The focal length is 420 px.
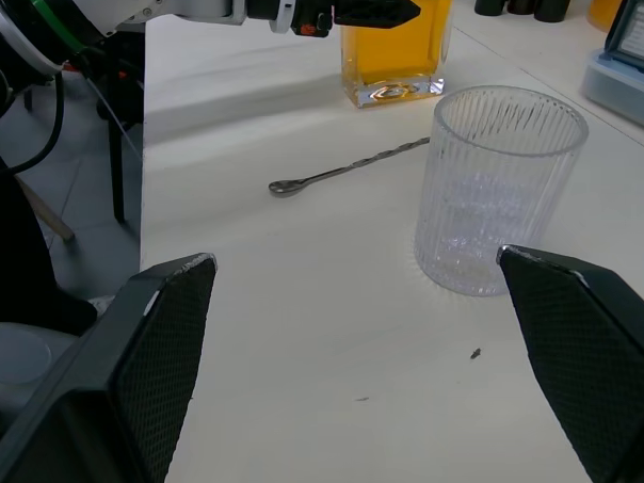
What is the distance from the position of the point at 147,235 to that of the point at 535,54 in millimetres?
453

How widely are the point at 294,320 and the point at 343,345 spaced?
30mm

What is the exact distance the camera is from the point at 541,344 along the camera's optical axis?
0.087 metres

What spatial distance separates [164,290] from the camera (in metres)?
0.072

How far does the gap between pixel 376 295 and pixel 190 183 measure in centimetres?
16.7

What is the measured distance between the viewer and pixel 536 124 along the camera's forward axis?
0.218 m

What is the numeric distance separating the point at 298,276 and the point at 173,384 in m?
0.174

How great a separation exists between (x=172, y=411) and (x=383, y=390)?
14.0 centimetres

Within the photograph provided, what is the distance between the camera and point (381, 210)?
0.943 ft

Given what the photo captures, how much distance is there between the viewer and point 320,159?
0.331 meters

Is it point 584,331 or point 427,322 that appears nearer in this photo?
point 584,331

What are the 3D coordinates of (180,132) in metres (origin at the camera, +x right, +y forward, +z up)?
(-0.124, 0.363, 0.096)

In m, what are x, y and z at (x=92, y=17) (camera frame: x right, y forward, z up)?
(-0.163, 0.286, 0.158)

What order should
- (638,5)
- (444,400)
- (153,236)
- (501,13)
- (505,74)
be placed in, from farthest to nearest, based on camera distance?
(501,13) → (505,74) → (638,5) → (153,236) → (444,400)

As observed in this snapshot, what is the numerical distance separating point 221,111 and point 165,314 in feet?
1.161

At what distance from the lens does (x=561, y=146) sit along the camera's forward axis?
0.666 feet

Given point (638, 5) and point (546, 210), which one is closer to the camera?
point (546, 210)

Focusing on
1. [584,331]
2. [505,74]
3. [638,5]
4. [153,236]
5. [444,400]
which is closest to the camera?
[584,331]

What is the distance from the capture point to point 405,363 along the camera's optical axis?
20.8cm

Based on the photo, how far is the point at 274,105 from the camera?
15.65 inches

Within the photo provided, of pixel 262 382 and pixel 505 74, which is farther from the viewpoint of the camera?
pixel 505 74

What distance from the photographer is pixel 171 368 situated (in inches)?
2.90

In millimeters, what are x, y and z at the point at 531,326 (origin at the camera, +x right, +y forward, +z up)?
(46, 91, -19)
